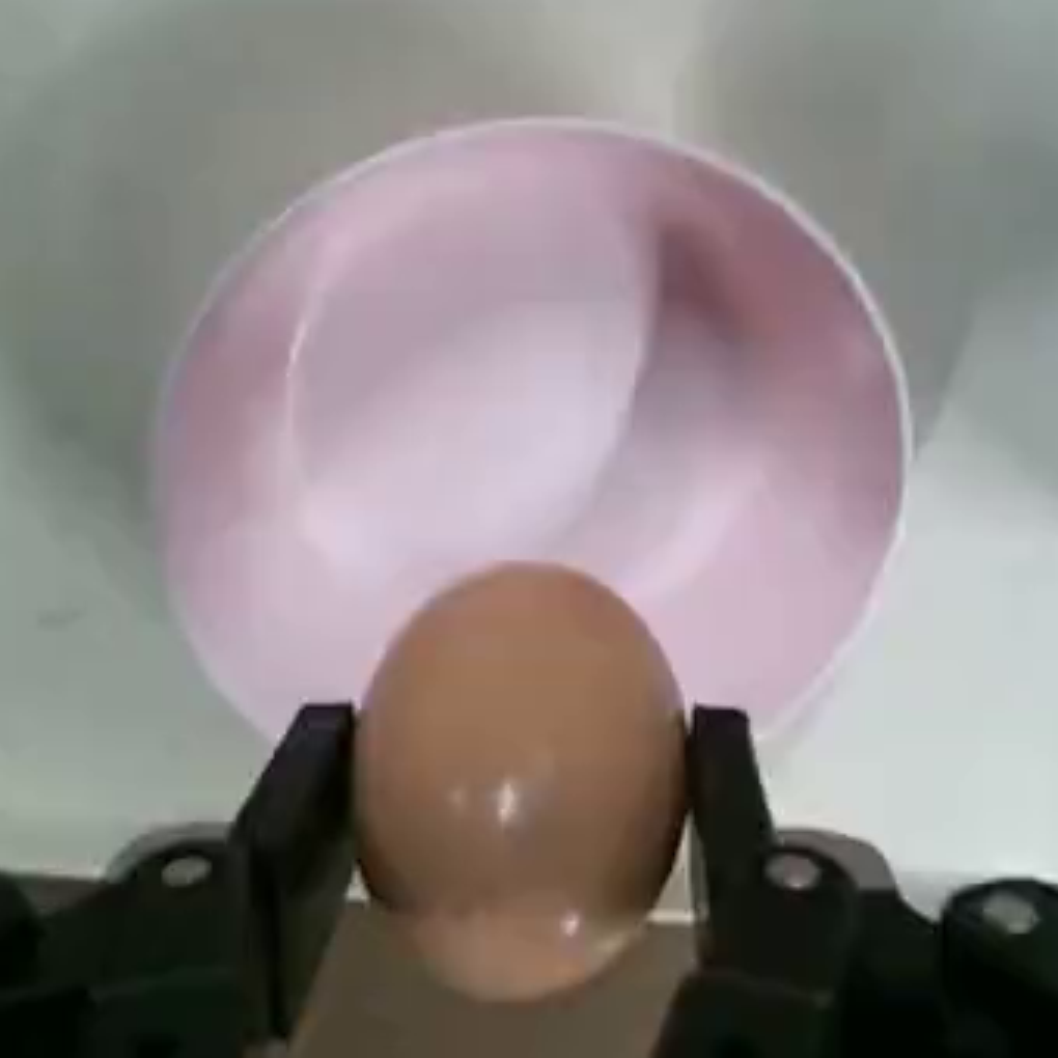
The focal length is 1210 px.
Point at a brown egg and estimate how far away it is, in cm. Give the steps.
Location: (518, 732)
Endpoints: (519, 567), (519, 997)
Span in the image = 997 − 567 = 430 px
Physical span ≈ 5.0 cm
Depth = focal length × physical span / span in the image = 1210 × 5.0 / 430 = 14.1 cm
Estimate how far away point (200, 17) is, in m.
0.202
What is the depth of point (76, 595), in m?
0.230
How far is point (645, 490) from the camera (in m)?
0.237
